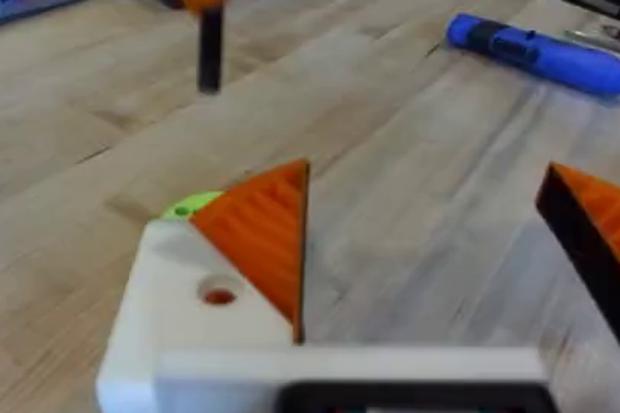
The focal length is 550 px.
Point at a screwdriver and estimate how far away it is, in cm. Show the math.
Pixel: (541, 53)
Edges: (535, 75), (548, 36)
Apparent size = √((548 − 535)² + (75 − 36)²) = 41 px
Physical size ≈ 4.4 cm
Distance from the camera = focal length × physical size / apparent size = 550 × 4.4 / 41 = 59.0 cm
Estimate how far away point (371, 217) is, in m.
0.409
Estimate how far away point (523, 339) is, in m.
0.344
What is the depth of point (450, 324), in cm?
34.5
